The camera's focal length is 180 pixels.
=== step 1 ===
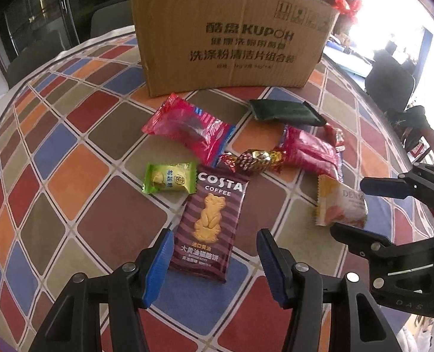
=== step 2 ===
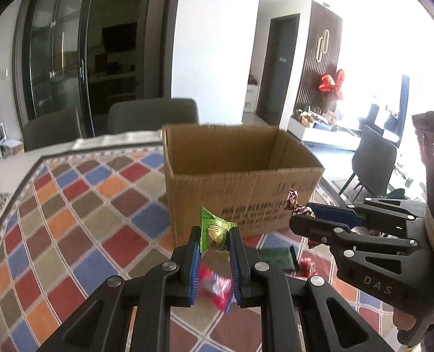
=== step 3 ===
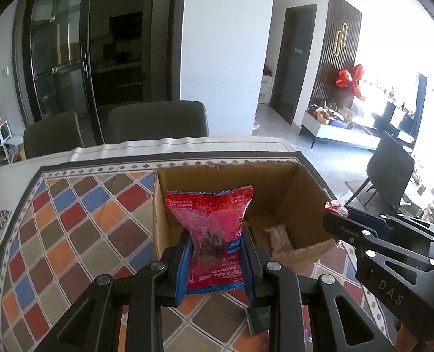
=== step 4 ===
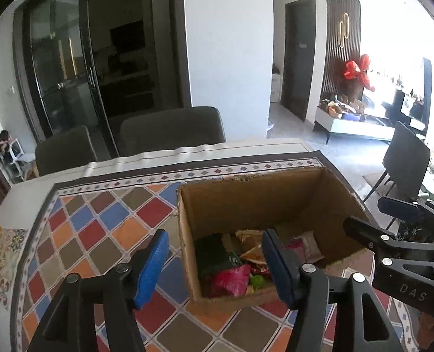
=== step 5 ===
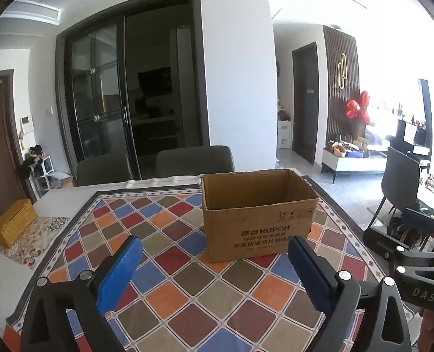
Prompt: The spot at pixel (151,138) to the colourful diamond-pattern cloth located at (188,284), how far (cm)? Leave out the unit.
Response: 338

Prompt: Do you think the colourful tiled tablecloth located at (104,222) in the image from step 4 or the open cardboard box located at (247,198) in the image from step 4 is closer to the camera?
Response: open cardboard box

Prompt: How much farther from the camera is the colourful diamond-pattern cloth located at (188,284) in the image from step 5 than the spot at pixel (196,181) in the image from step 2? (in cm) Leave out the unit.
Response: 13

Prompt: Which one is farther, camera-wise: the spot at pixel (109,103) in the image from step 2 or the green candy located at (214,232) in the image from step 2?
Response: spot at pixel (109,103) in the image from step 2

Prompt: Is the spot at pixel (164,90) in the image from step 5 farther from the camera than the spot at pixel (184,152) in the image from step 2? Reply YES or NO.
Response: YES

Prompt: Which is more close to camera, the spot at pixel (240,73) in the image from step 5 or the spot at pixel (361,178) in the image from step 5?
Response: spot at pixel (240,73) in the image from step 5

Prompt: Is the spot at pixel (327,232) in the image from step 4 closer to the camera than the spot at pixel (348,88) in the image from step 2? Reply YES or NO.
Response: YES

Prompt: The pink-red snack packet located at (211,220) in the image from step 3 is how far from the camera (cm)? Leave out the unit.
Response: 11

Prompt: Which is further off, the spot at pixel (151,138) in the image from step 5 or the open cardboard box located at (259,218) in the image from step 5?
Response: spot at pixel (151,138) in the image from step 5

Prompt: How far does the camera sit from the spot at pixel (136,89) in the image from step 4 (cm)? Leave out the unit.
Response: 242

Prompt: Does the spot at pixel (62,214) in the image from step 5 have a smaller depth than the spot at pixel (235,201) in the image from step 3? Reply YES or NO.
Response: NO

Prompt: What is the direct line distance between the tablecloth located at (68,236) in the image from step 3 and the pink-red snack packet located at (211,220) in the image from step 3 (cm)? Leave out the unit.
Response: 38

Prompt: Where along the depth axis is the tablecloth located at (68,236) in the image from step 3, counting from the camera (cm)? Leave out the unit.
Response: 28

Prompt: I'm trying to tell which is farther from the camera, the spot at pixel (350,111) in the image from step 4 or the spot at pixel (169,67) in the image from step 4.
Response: spot at pixel (350,111) in the image from step 4

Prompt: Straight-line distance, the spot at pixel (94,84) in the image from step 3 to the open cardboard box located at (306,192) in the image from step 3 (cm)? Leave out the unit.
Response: 354

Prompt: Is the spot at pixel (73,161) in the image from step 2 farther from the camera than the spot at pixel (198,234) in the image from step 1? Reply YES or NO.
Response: YES

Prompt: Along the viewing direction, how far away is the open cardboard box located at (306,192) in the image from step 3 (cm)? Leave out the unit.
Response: 27

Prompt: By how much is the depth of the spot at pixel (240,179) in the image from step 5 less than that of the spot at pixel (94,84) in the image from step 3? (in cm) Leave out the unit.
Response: 195

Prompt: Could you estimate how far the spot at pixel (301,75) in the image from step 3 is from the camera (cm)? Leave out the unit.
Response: 237

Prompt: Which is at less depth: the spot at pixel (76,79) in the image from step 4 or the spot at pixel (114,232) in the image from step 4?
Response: spot at pixel (114,232) in the image from step 4

